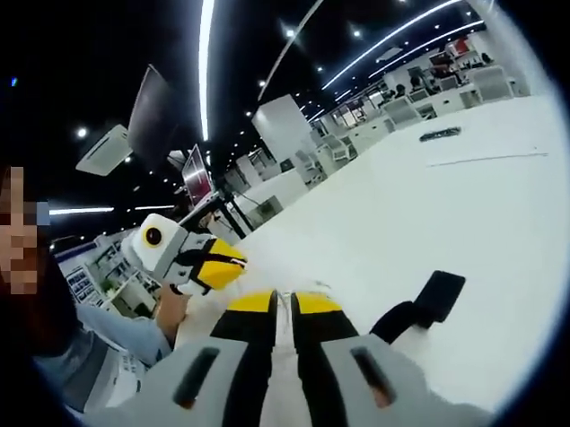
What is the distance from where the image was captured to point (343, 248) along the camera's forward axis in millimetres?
325

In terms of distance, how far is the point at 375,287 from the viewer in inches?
8.02

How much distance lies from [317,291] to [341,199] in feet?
1.138

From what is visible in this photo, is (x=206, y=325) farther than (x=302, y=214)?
No

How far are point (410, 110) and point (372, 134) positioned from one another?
0.887 metres

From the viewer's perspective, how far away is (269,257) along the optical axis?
0.474 m

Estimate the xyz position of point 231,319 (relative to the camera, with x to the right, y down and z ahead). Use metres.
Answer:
(-0.027, 0.055, 0.084)

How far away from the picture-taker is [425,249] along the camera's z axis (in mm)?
198

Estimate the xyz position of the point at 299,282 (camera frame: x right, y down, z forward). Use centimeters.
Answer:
(2.5, 11.8, 31.0)

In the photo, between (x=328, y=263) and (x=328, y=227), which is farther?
(x=328, y=227)

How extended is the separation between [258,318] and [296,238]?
0.405m

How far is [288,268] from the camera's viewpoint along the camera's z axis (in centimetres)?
37.0

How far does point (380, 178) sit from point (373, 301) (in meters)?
0.425

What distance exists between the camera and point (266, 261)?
1.516 ft

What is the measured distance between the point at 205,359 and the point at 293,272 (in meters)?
0.306

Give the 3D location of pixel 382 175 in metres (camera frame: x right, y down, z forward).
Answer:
(0.301, -0.117, 0.521)

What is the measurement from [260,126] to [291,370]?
5.532 metres

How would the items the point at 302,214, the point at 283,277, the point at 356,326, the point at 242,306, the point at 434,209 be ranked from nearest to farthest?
the point at 242,306 < the point at 356,326 < the point at 434,209 < the point at 283,277 < the point at 302,214

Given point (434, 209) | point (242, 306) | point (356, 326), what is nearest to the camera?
point (242, 306)

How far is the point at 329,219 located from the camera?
472 mm

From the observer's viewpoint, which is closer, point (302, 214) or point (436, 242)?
point (436, 242)

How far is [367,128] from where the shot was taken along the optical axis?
2.575 meters

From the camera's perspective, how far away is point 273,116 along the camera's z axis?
4517mm
